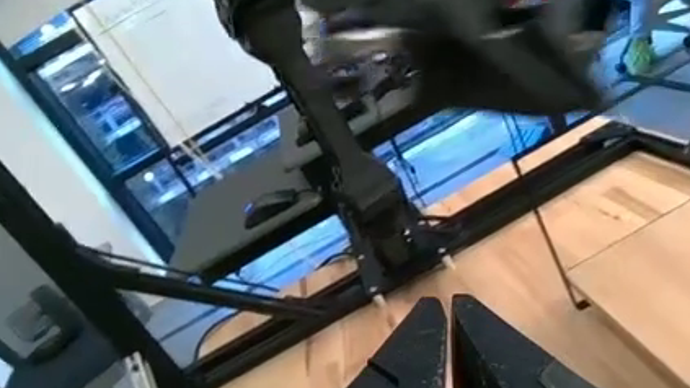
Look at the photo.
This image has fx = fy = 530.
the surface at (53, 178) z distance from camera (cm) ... 353.1
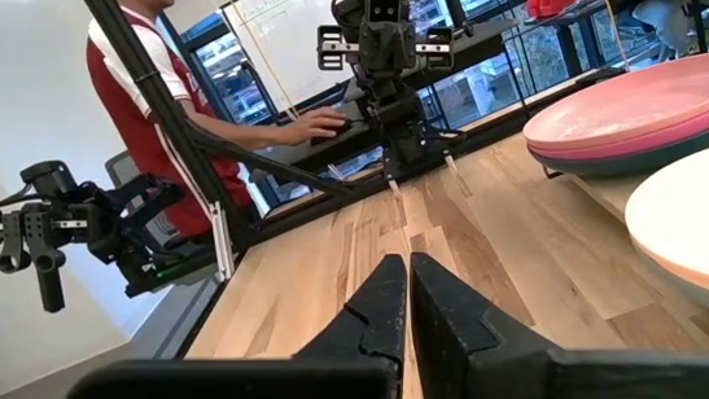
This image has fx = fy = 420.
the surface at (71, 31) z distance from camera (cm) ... 282.9
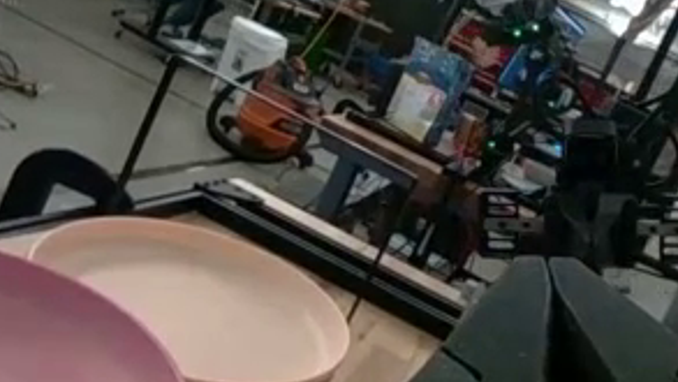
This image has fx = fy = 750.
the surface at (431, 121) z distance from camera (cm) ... 234.8
